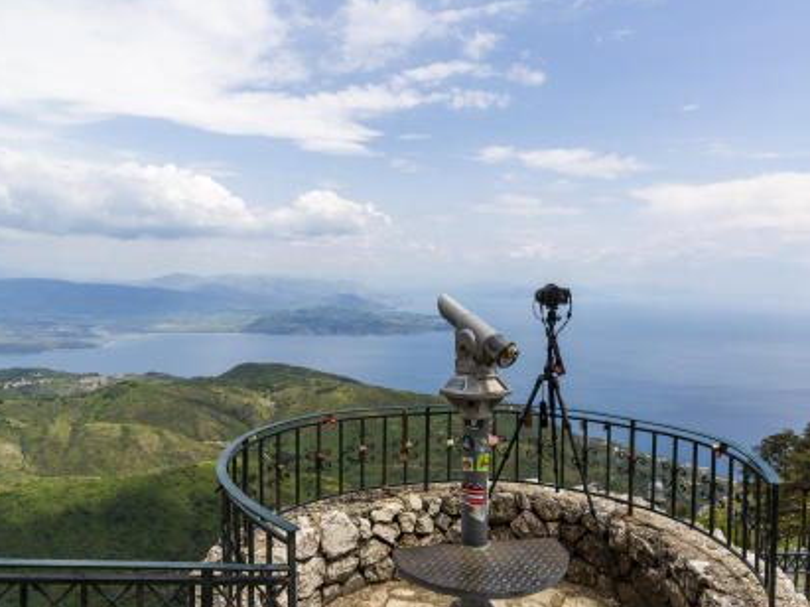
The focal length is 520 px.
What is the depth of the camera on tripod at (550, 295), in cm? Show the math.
Opposite edges: (536, 291), (570, 301)
True size ~ 30.2 cm
Size in pixels = sqrt((570 - 536)**2 + (301 - 291)**2) = 35 px
Distance from the camera = focal length * true size / size in pixels = 520 * 30.2 / 35 = 448.7 cm
